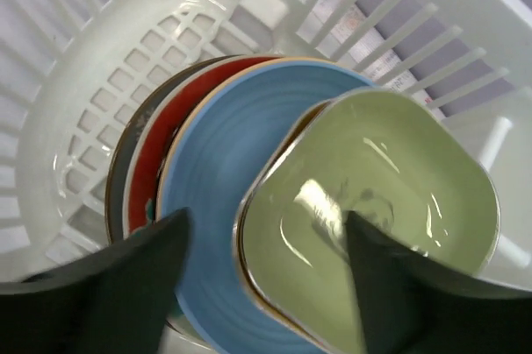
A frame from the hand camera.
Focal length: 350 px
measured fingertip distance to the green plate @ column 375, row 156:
8.3 centimetres
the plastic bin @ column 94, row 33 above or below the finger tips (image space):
above
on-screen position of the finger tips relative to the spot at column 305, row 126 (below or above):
below
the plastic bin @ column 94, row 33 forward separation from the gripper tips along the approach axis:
17.3 centimetres
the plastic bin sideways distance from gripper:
14.1 centimetres left
